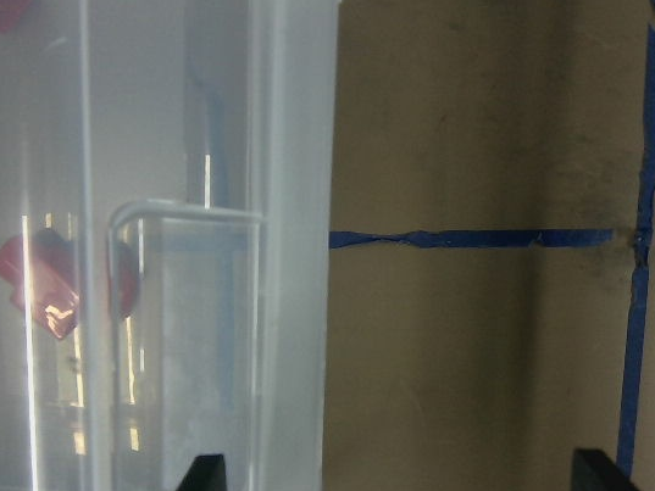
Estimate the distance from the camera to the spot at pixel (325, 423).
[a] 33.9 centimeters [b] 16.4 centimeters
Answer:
a
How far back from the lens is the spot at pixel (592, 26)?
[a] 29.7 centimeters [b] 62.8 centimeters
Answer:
a
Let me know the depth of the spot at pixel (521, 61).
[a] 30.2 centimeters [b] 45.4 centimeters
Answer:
a
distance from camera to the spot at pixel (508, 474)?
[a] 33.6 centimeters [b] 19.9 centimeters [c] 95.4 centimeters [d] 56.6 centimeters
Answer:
a
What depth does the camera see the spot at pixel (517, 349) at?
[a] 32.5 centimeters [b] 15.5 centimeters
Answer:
a
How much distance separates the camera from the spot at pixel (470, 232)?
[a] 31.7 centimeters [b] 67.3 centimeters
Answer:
a
